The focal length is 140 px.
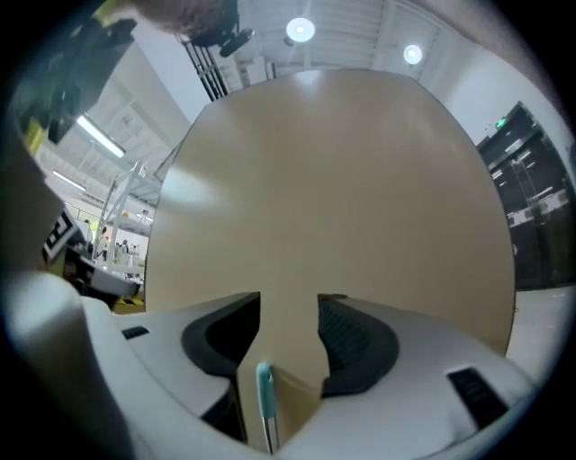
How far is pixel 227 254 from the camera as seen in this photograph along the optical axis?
0.681ft

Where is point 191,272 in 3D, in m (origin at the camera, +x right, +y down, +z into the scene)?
(-0.183, 0.084, 0.215)

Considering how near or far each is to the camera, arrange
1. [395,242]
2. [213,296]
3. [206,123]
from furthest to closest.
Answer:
[206,123] > [213,296] > [395,242]

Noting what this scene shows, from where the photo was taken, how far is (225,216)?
0.23 meters

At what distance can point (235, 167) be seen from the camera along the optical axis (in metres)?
0.25

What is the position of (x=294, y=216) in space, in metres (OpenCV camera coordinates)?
(0.007, -0.016, 0.199)

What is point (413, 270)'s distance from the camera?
0.470 feet

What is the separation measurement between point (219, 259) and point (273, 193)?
14.1 cm

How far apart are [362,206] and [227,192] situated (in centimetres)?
23.3

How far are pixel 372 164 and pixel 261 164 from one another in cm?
19.5

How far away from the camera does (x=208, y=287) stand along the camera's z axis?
7.87 inches

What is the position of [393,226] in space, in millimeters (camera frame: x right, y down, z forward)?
(145, -1, 164)

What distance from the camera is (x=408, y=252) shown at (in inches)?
5.96

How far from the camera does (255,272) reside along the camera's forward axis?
190 mm

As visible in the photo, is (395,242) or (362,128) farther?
(362,128)

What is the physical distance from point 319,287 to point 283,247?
72 millimetres

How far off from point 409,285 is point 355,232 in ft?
0.35

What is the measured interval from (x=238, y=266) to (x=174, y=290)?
0.17 m

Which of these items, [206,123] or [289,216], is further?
[206,123]

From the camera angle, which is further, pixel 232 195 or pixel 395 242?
pixel 232 195

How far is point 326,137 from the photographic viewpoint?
8.91 inches

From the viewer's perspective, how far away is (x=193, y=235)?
23.4cm

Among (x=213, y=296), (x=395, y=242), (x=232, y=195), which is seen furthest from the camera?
(x=232, y=195)
